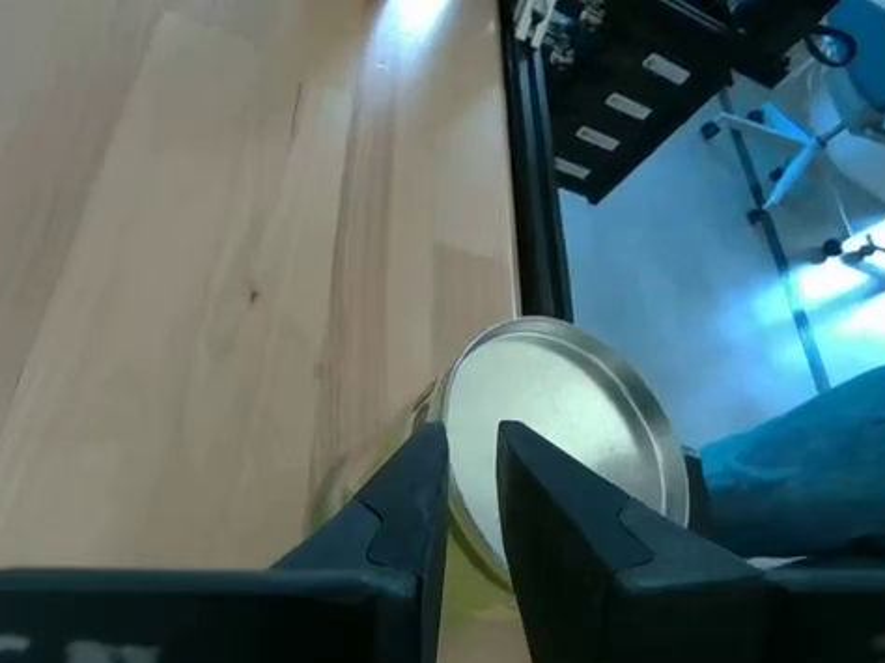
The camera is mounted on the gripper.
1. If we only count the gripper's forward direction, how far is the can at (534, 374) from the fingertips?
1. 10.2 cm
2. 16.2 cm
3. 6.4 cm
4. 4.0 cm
4.
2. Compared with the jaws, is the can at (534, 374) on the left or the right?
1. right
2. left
1.
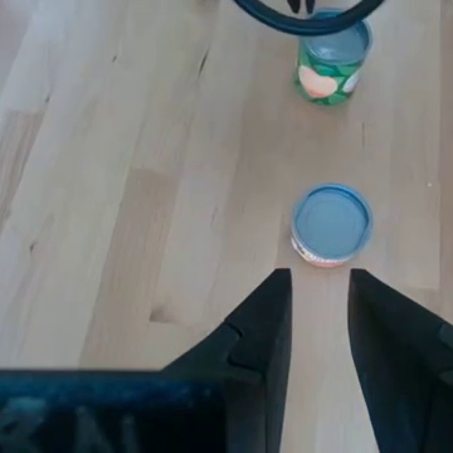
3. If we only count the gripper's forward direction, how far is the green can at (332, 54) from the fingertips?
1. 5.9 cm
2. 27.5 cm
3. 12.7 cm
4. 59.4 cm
2.
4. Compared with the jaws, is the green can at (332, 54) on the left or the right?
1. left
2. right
2.
